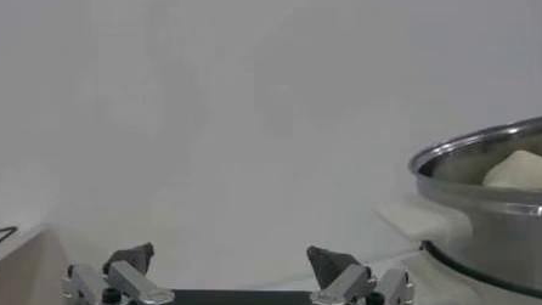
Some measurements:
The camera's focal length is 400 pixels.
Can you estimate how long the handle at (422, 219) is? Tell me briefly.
Estimated 78 mm.
